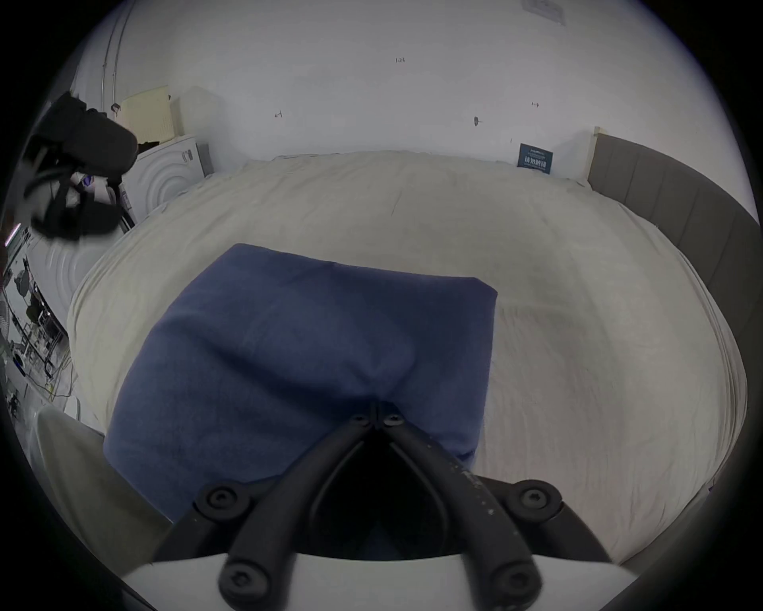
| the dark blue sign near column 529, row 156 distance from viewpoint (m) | 0.75 |
